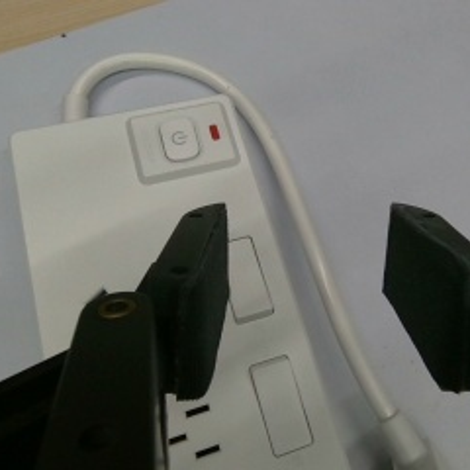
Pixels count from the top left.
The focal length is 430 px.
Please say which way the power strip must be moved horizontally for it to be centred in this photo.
right
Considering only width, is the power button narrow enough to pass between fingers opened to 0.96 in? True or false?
true
